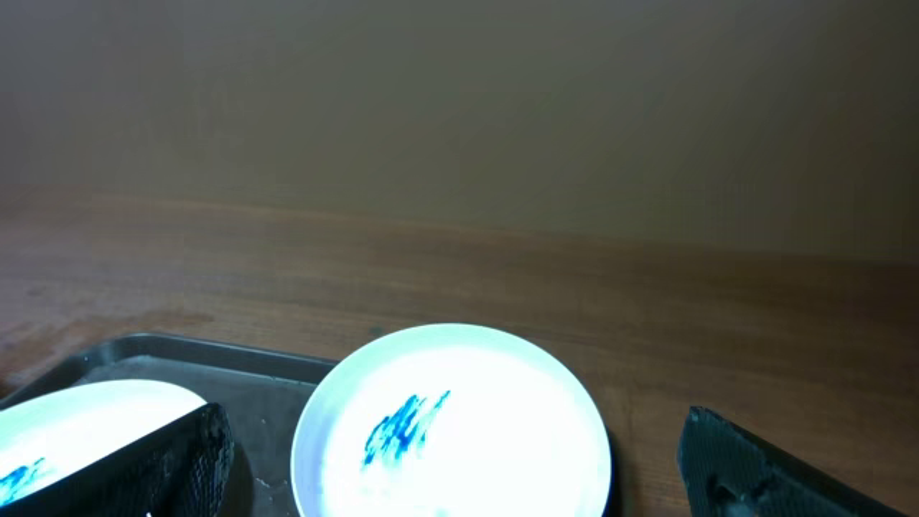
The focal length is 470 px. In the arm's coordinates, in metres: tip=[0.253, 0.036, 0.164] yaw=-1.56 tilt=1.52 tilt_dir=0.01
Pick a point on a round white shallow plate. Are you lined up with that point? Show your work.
Round white shallow plate: pixel (451, 428)
Going straight down, the gripper lands: below the picture
Gap right in the picture ≈ 0.001 m
Gap up in the picture ≈ 0.149 m
Picture right, in the arm's axes = (cos(yaw), sin(yaw)) = (cos(-1.56), sin(-1.56)) = (0.011, -1.000)
Picture up, in the arm's axes = (-sin(yaw), cos(yaw)) = (1.000, 0.011)
Move = gap right × picture right + gap up × picture up = 0.001 × (0.011, -1.000) + 0.149 × (1.000, 0.011) = (0.149, 0.001) m
Goal = tip + move = (0.253, 0.036) + (0.149, 0.001) = (0.402, 0.037) m
Distance to move = √(0.149² + 0.001²) = 0.149 m
Lined up (within 0.02 m)? 0.149 ≥ 0.02, so no
